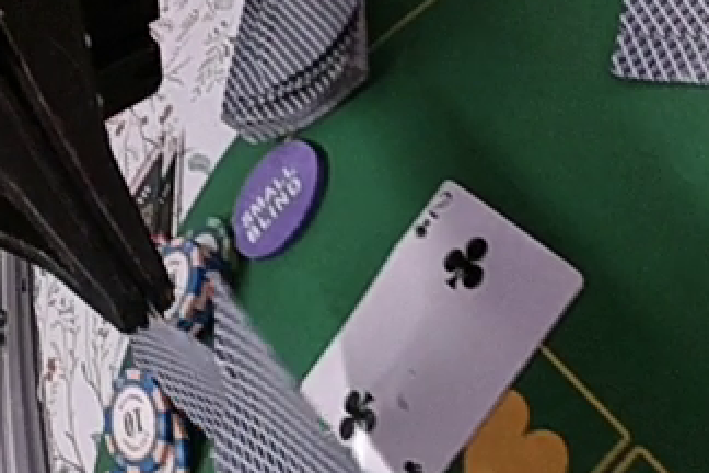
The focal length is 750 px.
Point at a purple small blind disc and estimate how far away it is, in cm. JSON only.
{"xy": [279, 195], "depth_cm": 26.3}
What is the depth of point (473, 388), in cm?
18.8
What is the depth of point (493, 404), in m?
0.184
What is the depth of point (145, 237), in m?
0.132
